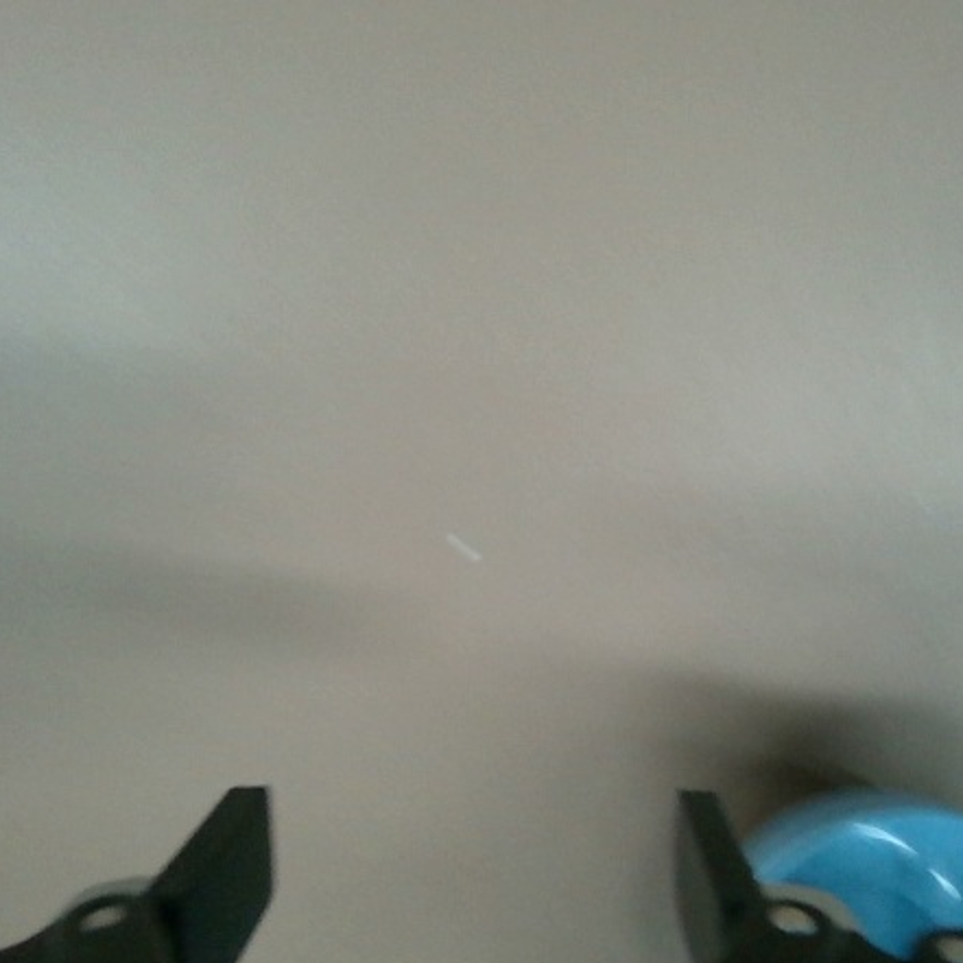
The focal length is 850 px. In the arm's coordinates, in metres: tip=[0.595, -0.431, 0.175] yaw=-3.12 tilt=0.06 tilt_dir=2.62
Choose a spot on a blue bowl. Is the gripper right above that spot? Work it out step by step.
Blue bowl: pixel (918, 868)
Spot straight below the gripper: (474, 648)
Gap right in the image ≈ 0.162 m
Gap up in the image ≈ -0.084 m
Image right, in the arm's axes = (cos(yaw), sin(yaw)) = (cos(-3.12), sin(-3.12)) = (-1.000, -0.022)
Image up, in the arm's axes = (-sin(yaw), cos(yaw)) = (0.022, -1.000)
Move = gap right * image right + gap up * image up = 0.162 * (-1.000, -0.022) + (-0.084) * (0.022, -1.000) = (-0.164, 0.080) m
Goal = tip + move = (0.595, -0.431) + (-0.164, 0.080) = (0.431, -0.351) m
Distance to move = sqrt((-0.164)^2 + 0.080^2) = 0.182 m
Lined up (within 0.02 m)? 0.182 >= 0.02, so no
